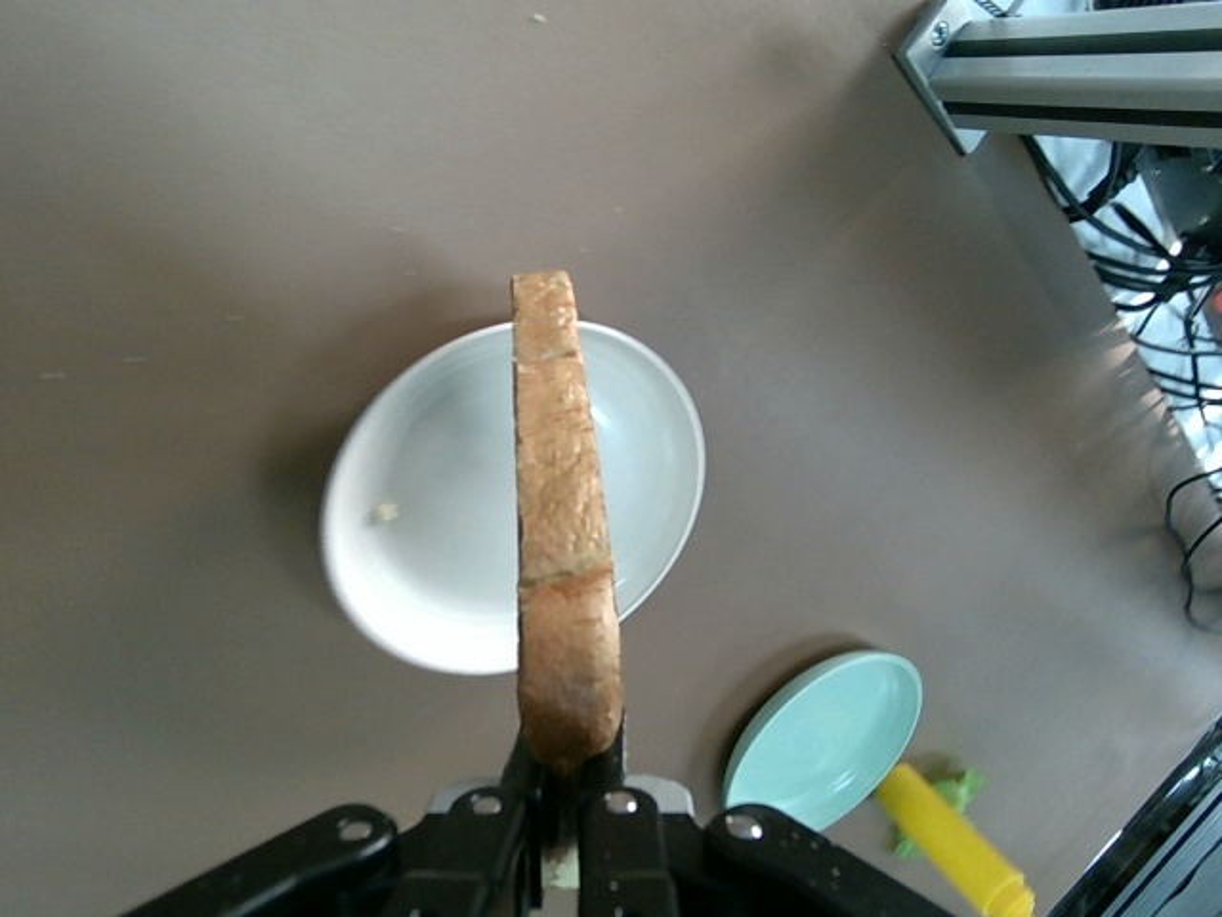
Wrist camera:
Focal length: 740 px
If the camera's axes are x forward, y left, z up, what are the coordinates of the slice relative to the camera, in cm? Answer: 14.3, 1.0, -1.1
